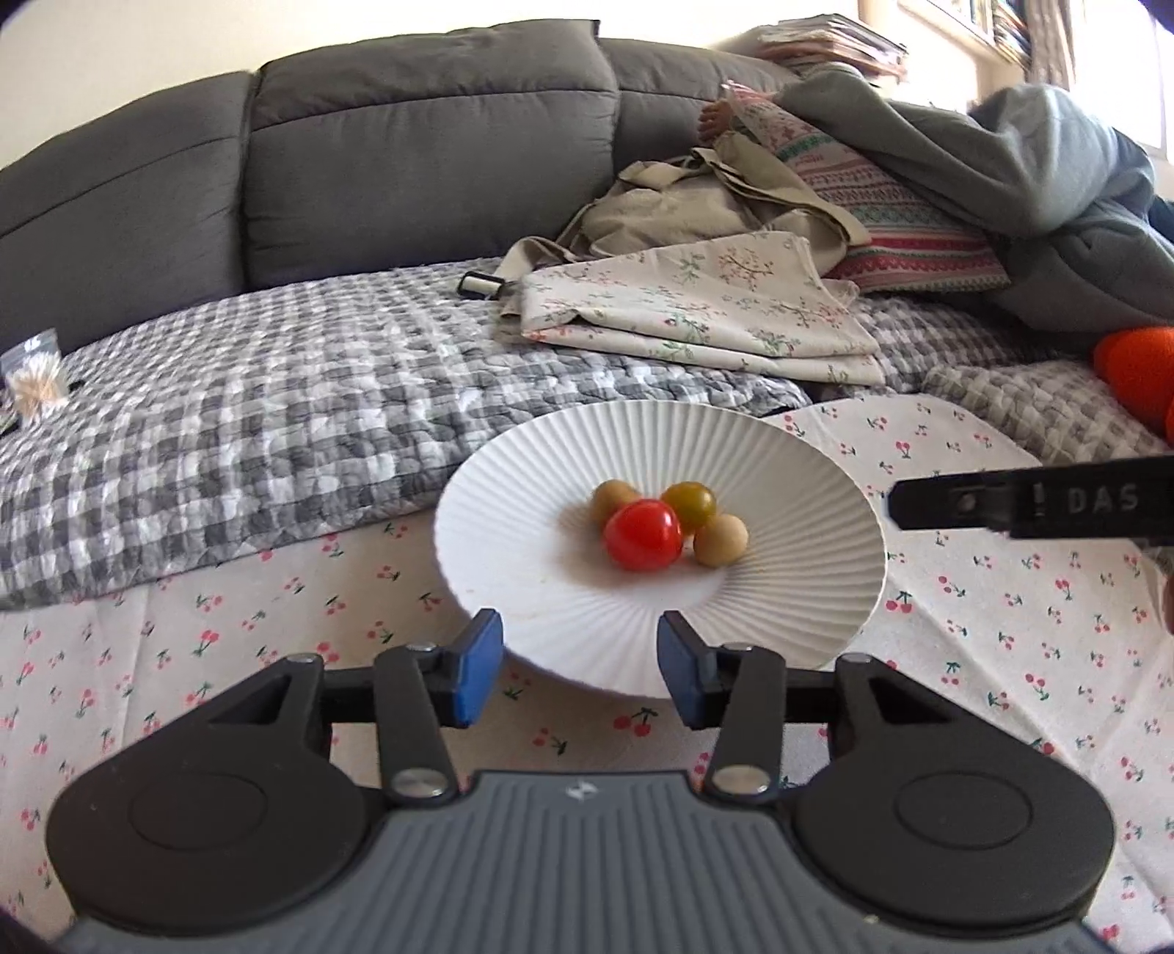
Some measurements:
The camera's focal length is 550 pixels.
Question: Hey, quick question: would the red tomato at (642,534) be too wide for the gripper if the fingers open to 2 cm?
Answer: Yep

Question: Horizontal position check: is the white ribbed plate at (519,548) right or left of the cherry-print cloth at (1021,643) in the image?
Answer: left

Question: Which way along the image's horizontal axis does the cherry-print cloth at (1021,643) need to go to meet the red tomato at (642,534)? Reply with left or right.
Answer: left

